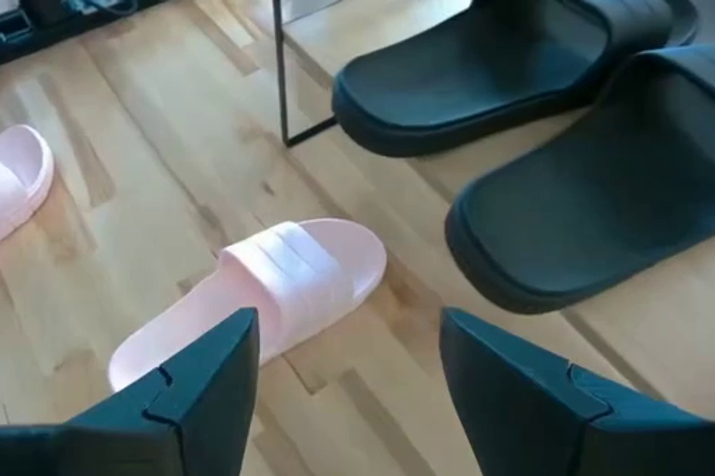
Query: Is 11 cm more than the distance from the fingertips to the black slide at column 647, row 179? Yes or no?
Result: no
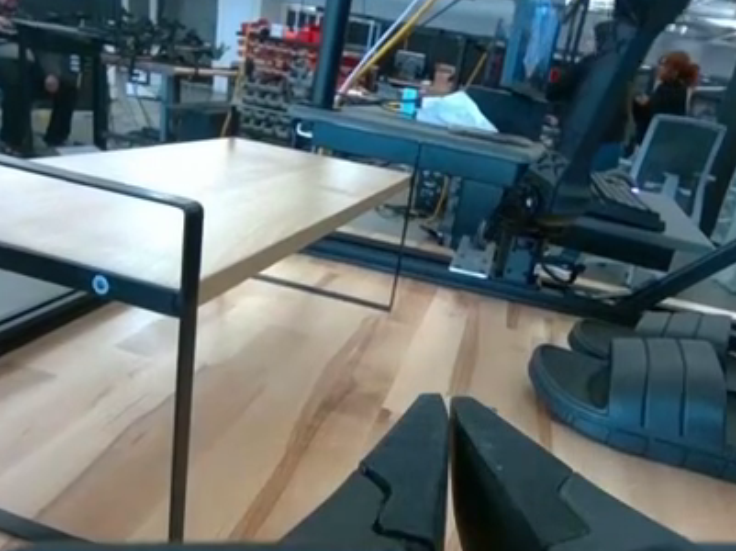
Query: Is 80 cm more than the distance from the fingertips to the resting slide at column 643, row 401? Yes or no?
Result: yes
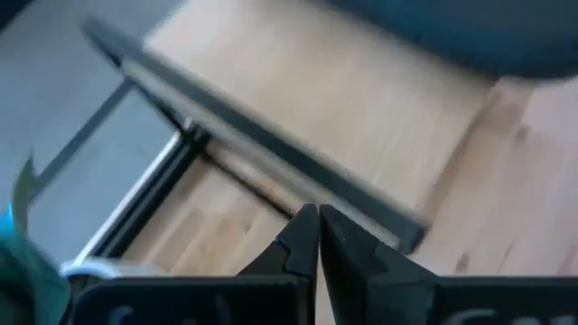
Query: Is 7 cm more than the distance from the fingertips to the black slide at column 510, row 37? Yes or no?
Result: no
